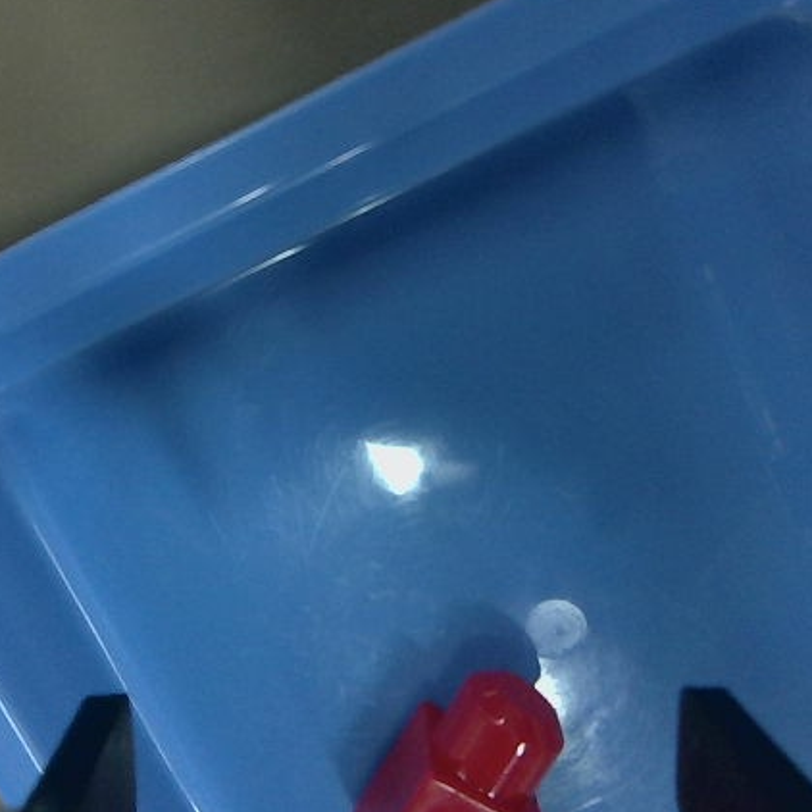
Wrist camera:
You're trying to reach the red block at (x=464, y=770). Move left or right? The red block at (x=464, y=770)? right.
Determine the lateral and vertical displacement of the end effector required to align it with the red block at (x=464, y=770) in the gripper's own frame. The gripper should go 18 millimeters to the right and 34 millimeters down.
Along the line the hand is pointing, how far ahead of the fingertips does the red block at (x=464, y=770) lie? 40 millimeters in the pointing direction.
